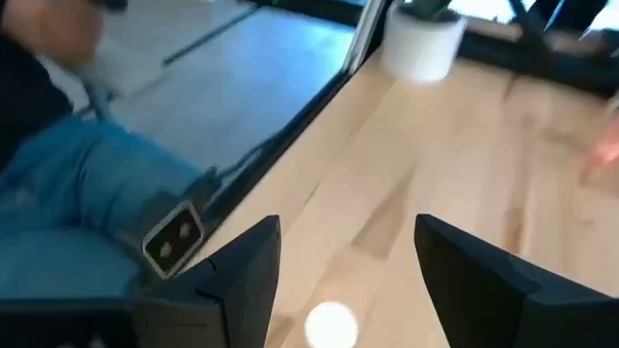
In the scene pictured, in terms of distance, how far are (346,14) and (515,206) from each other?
38.7 centimetres

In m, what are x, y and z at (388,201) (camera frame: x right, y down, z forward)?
(0.071, 0.025, 0.295)

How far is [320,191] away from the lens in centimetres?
30.4

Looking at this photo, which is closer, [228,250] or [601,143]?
[228,250]

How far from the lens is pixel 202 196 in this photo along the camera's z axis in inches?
10.20

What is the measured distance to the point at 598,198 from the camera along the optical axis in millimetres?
297

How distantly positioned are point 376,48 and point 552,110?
0.24 m

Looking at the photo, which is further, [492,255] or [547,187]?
[547,187]

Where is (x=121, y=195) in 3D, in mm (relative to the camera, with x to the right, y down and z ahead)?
(-287, 33, 517)

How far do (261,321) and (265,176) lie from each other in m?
0.24

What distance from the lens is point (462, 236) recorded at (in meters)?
0.09

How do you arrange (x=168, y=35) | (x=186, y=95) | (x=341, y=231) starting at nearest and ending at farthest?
(x=341, y=231)
(x=186, y=95)
(x=168, y=35)

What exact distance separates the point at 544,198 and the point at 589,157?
9.2 cm

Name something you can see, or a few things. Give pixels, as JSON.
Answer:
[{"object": "white cap", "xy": [331, 324]}]

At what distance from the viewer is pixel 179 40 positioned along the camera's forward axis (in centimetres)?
221.0

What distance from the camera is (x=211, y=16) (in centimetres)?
245.9

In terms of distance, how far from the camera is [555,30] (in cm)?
50.1

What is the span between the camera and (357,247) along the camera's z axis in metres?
0.27
